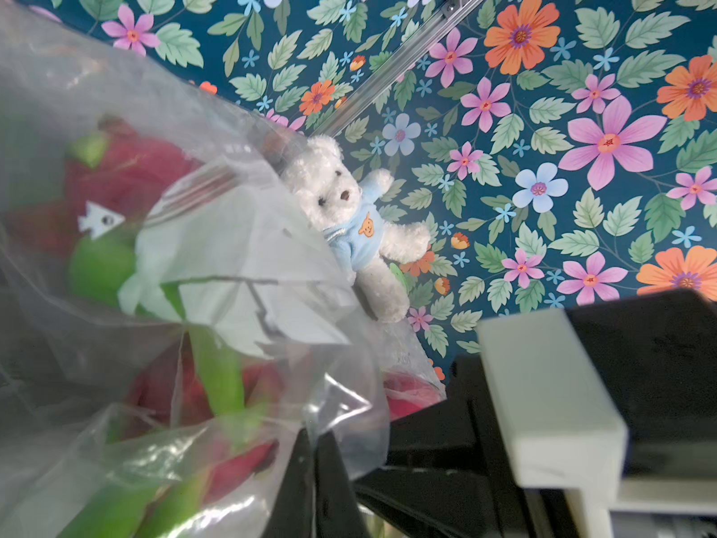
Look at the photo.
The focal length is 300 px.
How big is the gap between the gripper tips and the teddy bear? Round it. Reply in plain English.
The gap between the jaw tips and the teddy bear is about 14 in.

